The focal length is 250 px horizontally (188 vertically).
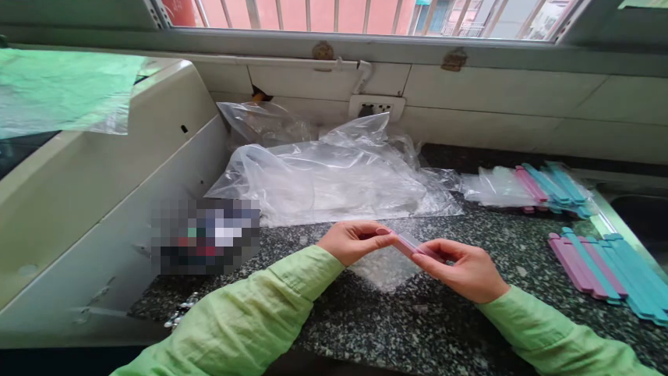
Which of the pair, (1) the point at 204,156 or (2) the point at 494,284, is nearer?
(2) the point at 494,284

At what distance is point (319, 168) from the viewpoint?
1.609 feet

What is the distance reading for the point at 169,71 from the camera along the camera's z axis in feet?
1.350

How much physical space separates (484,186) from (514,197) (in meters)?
0.053

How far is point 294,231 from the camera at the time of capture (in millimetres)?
398

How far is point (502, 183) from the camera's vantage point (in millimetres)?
469

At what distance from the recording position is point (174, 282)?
0.314 meters

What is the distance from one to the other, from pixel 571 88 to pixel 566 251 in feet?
1.290

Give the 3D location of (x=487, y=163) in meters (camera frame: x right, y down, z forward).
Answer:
(0.344, -0.070, 0.583)

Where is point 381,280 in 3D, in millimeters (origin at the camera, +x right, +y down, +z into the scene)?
(66, 172, 324)

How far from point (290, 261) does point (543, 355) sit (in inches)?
10.98

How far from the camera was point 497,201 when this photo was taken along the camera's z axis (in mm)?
451

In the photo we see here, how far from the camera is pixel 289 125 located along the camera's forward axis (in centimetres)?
55.5

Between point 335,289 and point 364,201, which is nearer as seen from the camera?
point 335,289

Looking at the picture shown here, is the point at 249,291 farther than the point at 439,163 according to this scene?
No

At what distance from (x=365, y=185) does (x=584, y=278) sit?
0.367 metres

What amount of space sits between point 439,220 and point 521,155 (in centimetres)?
37.4

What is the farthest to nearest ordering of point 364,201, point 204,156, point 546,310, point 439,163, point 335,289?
point 439,163 > point 204,156 > point 364,201 > point 335,289 > point 546,310

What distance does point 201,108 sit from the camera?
1.595 feet

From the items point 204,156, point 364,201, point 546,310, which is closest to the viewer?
point 546,310

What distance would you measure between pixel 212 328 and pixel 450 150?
661mm

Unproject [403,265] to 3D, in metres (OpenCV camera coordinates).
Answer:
(0.102, 0.153, 0.348)

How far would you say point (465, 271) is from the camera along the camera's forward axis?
0.843ft
